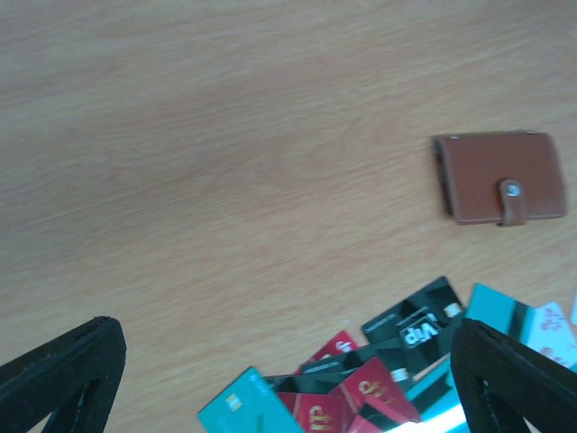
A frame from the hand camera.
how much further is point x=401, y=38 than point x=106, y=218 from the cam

Roughly 5.4 centimetres

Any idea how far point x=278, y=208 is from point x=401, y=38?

Roughly 20.8 centimetres

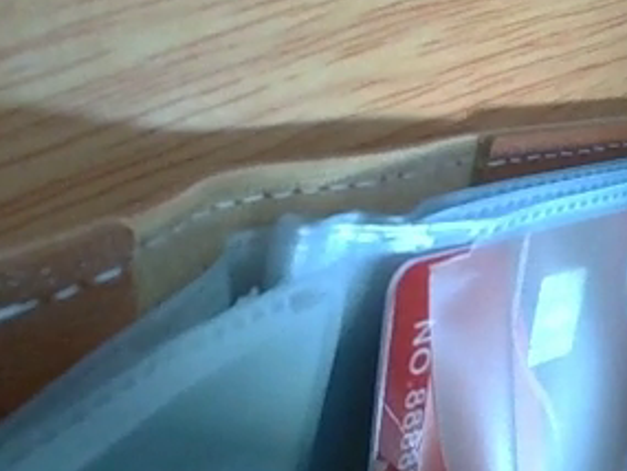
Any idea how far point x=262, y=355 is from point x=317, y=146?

Roughly 1.8 centimetres

